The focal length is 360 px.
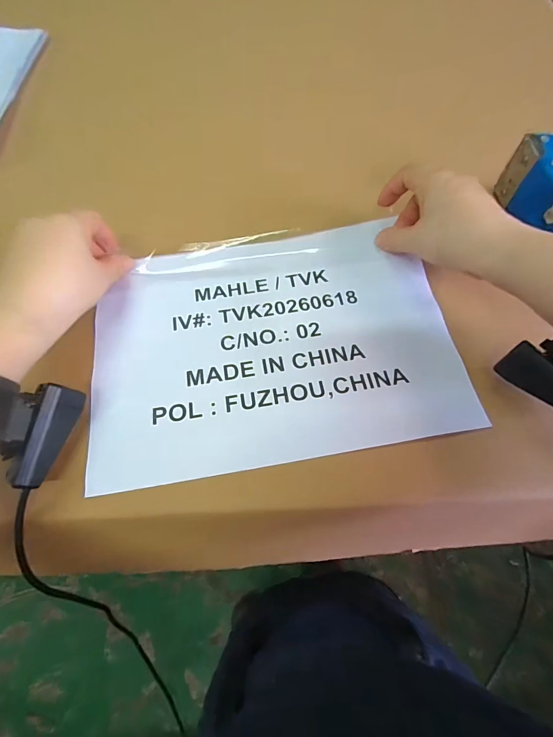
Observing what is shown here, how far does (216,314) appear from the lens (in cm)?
31.7

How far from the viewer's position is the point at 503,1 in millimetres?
536

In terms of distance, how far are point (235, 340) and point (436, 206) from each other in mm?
185

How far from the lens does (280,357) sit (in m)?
0.298

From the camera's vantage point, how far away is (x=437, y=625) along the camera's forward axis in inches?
45.72

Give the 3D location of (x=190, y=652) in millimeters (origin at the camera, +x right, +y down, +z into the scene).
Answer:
(-275, 912, 1153)

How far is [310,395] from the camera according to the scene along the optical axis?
28.2cm

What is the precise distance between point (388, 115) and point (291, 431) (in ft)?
2.302

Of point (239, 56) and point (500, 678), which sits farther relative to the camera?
point (500, 678)

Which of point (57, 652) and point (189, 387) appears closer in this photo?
point (189, 387)

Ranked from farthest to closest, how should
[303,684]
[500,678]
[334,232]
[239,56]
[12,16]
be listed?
[500,678], [239,56], [12,16], [334,232], [303,684]

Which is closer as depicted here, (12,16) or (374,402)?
(374,402)

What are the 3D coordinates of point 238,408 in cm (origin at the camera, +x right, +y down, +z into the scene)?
(-3.0, 3.1, 27.8)

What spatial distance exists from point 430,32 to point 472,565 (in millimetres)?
1375

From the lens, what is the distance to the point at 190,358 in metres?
0.298

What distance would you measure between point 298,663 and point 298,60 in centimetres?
94.2

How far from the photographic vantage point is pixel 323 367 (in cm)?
29.2

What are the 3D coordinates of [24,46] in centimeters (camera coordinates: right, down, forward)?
(-35.6, -45.7, 50.9)

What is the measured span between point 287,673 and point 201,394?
9.78 inches

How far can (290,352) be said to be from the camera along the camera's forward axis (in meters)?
0.299

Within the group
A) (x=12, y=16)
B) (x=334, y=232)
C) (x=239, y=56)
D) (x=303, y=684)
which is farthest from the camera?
(x=239, y=56)

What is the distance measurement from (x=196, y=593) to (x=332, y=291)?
1267 mm

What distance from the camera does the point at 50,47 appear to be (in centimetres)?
53.0
